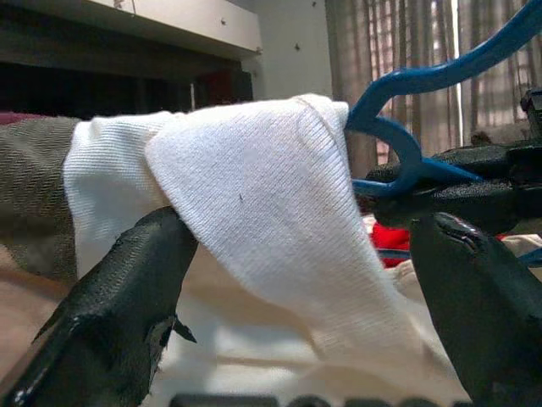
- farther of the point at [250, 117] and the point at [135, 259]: the point at [250, 117]
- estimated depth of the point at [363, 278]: 10 centimetres
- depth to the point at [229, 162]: 9 centimetres
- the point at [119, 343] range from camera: 6 centimetres
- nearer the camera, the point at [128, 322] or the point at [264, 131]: the point at [128, 322]
